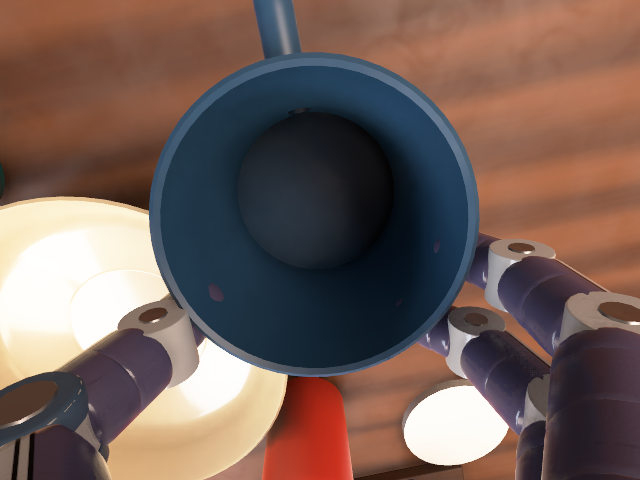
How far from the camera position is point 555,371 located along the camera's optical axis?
0.063 metres

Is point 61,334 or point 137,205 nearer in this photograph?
point 137,205

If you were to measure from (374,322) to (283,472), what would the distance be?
0.174 m

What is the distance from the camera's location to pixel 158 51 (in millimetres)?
225

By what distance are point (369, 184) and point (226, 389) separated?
0.218 meters

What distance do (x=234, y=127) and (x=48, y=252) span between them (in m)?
0.207

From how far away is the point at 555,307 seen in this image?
76 millimetres

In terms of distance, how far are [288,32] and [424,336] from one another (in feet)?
0.322

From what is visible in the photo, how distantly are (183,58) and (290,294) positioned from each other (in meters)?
0.170

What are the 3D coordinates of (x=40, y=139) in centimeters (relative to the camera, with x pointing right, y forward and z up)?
(-18.6, 24.1, 6.7)

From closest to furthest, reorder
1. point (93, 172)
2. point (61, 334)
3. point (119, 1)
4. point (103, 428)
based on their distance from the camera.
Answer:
point (103, 428) < point (119, 1) < point (93, 172) < point (61, 334)

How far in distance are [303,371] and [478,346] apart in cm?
5.0

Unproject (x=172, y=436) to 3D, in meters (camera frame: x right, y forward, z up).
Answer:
(-0.126, 0.309, -0.167)

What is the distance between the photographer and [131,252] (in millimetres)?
260

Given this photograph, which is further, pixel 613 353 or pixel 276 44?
pixel 276 44

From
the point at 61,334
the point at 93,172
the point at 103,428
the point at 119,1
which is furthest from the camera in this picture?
the point at 61,334

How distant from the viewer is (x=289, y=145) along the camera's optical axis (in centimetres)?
18.0

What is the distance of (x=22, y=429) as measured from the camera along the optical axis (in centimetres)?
6.5

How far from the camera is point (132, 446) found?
30.5cm

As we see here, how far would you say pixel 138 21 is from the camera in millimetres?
219

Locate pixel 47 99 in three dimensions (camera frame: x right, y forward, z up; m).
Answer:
(-0.175, 0.233, 0.090)

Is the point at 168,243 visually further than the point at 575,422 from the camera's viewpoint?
Yes

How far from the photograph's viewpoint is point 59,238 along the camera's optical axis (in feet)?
0.813
